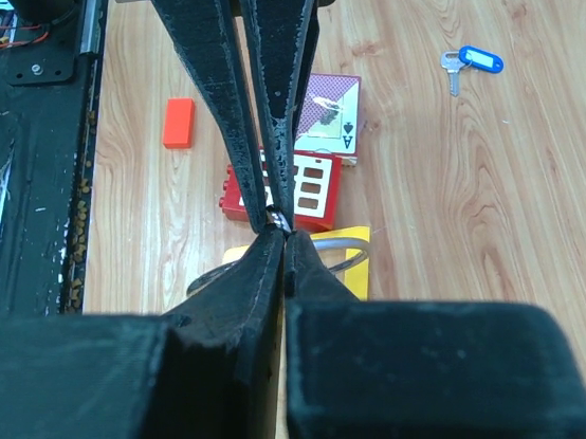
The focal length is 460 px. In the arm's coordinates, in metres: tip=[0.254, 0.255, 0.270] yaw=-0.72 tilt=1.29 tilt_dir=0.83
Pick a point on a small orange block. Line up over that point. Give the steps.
Small orange block: pixel (179, 108)
Going straight down, the gripper lands at: (286, 237)
Offset right in the image ≈ -0.111 m
Offset up in the image ≈ 0.205 m
Image right, in the arm's axes = (cos(yaw), sin(yaw)) = (cos(-0.72), sin(-0.72)) = (0.752, -0.659)
Image up, in the arm's axes = (-sin(yaw), cos(yaw)) = (0.659, 0.752)
Move = offset right × image right + offset up × image up = -0.111 × (0.752, -0.659) + 0.205 × (0.659, 0.752) = (0.052, 0.227) m
Goal = tip + move = (0.254, 0.255) + (0.052, 0.227) = (0.306, 0.482) m
Distance to move = √(0.052² + 0.227²) = 0.233 m
Lined up to begin with (within 0.02 m)? 0.233 ≥ 0.02, so no
